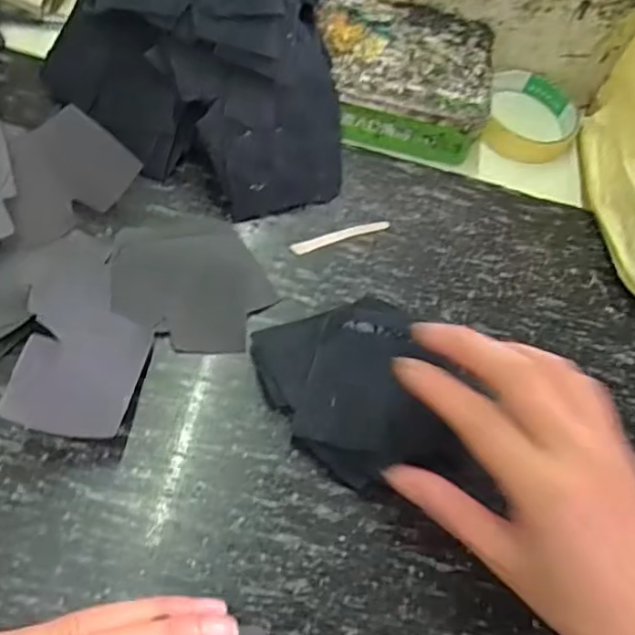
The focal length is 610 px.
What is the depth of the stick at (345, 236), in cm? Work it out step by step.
Edge pixels: (291, 251), (389, 222)
Real size ~ 6.4 cm
Apparent size = sqrt((389 - 291)**2 + (251 - 222)**2) = 102 px
Distance = focal length * real size / apparent size = 610 * 6.4 / 102 = 38.3 cm
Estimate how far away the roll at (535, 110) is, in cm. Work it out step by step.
Edge pixels: (484, 126), (578, 126)
Real size ~ 7.4 cm
Apparent size = 578 - 484 = 94 px
Distance = focal length * real size / apparent size = 610 * 7.4 / 94 = 48.0 cm
